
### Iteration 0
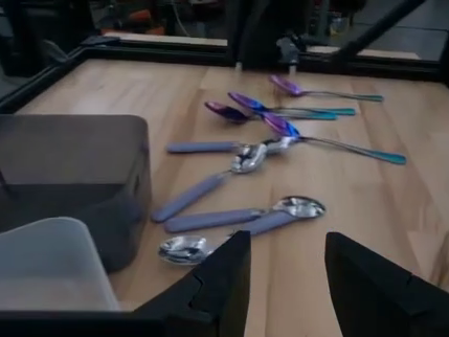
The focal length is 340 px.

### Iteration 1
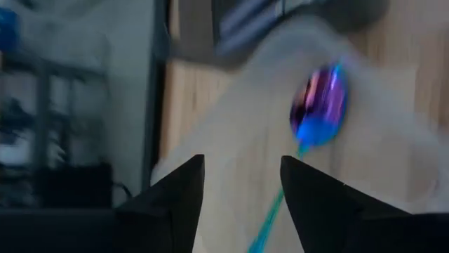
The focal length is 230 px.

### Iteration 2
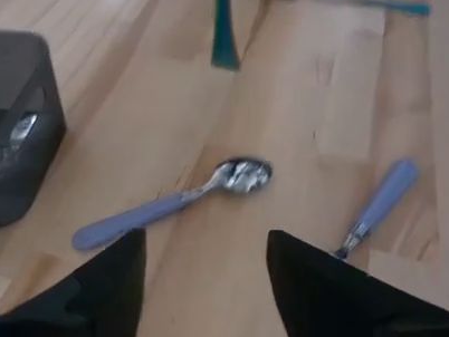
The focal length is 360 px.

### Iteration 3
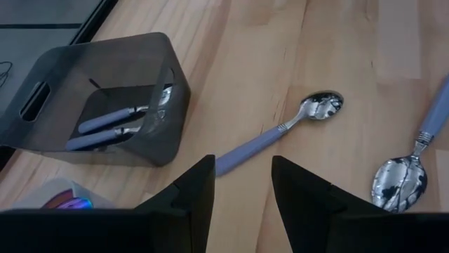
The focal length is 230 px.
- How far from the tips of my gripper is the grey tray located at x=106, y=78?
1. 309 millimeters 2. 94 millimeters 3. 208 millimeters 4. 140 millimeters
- 1
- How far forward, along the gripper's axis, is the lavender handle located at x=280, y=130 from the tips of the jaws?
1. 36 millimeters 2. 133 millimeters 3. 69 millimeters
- 2
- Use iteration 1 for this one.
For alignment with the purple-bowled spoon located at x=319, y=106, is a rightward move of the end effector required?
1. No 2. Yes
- 2
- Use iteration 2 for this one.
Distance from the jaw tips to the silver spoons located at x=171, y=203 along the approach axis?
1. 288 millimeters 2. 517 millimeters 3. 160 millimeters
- 3
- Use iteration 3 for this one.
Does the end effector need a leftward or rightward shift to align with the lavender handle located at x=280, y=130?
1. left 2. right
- 2
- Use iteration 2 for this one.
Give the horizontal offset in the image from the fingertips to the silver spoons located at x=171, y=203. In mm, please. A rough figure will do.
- 17 millimeters to the left
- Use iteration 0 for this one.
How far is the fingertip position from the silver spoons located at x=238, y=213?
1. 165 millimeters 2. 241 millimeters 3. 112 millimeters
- 2
